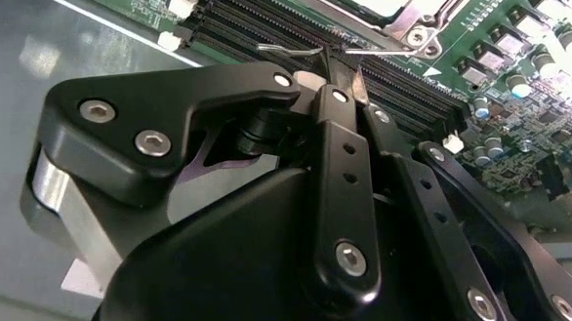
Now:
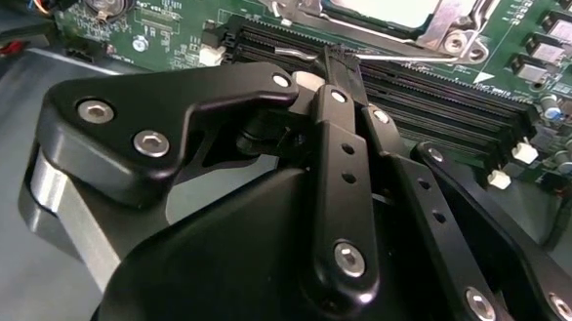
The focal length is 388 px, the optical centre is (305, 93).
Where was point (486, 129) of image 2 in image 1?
[424, 118]
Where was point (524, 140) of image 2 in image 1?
[455, 132]
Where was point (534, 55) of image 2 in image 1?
[480, 60]
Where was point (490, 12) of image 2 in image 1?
[453, 15]
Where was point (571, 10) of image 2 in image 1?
[518, 27]
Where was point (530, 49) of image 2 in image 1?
[477, 54]
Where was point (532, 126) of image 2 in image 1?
[464, 121]
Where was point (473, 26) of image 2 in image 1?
[435, 25]
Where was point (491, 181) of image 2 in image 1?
hidden
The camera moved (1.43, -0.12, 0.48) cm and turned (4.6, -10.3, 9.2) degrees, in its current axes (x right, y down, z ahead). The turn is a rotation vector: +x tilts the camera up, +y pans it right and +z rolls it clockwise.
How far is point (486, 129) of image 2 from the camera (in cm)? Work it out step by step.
Match in image 1: (424, 118)
Lens distortion: small
Without the rotation = (424, 118) rotated by (-4.6, 10.3, -9.2) degrees = (512, 126)
Disparity in x = 512 - 486 = 26 px
Pixels from centre = 512 - 305 = 207 px
Depth = (focal length * move right - pixels from centre * move ahead) / disparity = (388 * 1.43 - 207 * 0.48) / 26 = (554.84 - 99.36) / 26 = 455.48 / 26 = 17.5 cm
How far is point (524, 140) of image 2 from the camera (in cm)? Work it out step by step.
Match in image 1: (455, 132)
Lens distortion: small
Without the rotation = (455, 132) rotated by (-4.6, 10.3, -9.2) degrees = (551, 136)
Disparity in x = 551 - 524 = 27 px
Pixels from centre = 551 - 305 = 246 px
Depth = (focal length * move right - pixels from centre * move ahead) / disparity = (388 * 1.43 - 246 * 0.48) / 27 = (554.84 - 118.08) / 27 = 436.76 / 27 = 16.2 cm
